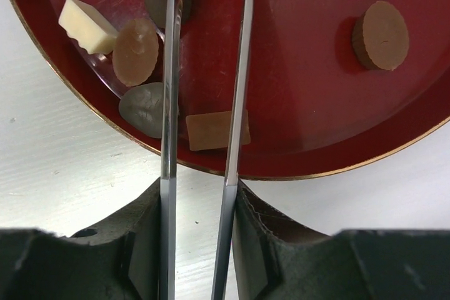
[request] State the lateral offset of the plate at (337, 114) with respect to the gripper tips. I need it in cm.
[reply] 8.9 to the right
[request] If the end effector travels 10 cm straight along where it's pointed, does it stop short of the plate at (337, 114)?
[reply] no
